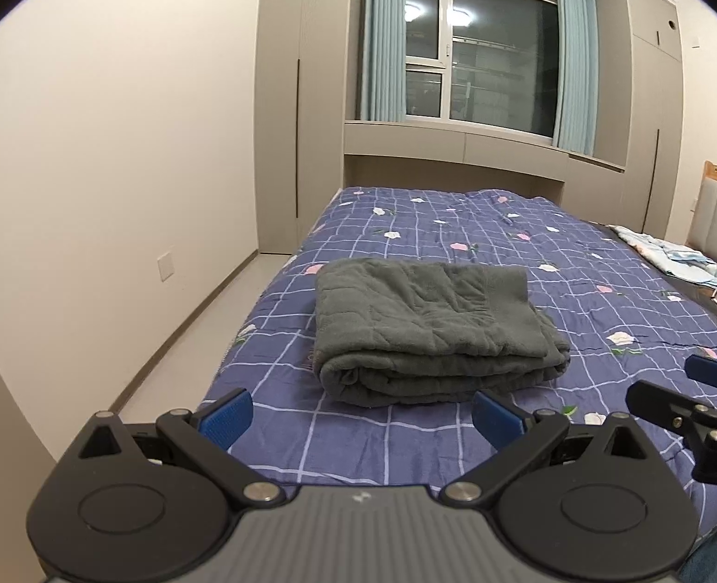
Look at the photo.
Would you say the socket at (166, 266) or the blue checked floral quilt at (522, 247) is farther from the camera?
the socket
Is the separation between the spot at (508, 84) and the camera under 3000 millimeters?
yes
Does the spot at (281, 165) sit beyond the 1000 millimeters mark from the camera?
yes
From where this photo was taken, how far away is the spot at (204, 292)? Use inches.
60.1 inches
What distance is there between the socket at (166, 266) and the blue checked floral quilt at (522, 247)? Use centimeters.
125.8 centimeters
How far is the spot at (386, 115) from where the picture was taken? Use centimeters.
210.6 centimeters
